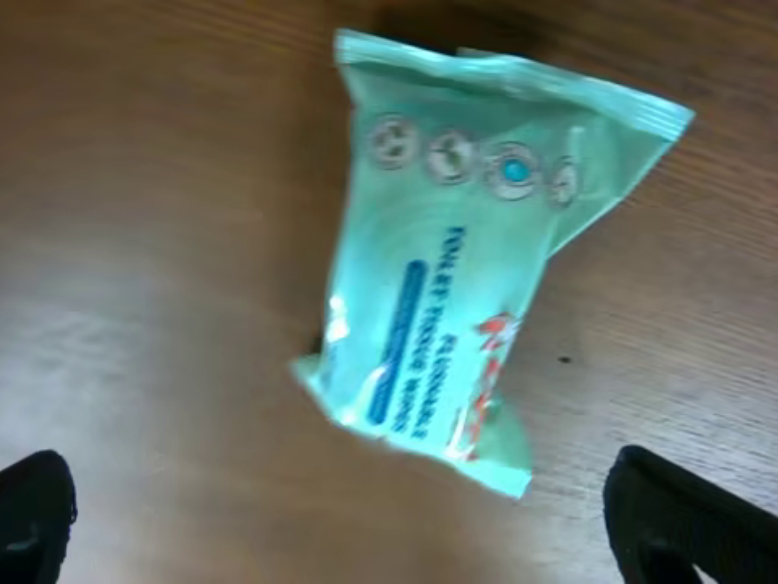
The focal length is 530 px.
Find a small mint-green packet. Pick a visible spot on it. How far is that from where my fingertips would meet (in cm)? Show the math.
Where the fingertips would meet: at (346, 479), depth ≈ 9.5 cm
Small mint-green packet: at (480, 309), depth ≈ 13.3 cm
Forward = object depth - fingertip depth = 13.3 - 9.5 = 3.8 cm
Right of the fingertips ≈ 3.4 cm
Down from the fingertips ≈ -3.0 cm
Total distance = √(forward² + right² + down²) = √(3.8² + 3.4² + (-3.0)²) = 5.9 cm
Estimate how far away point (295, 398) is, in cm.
19.5
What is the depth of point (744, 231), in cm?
16.2
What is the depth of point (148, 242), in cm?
17.9
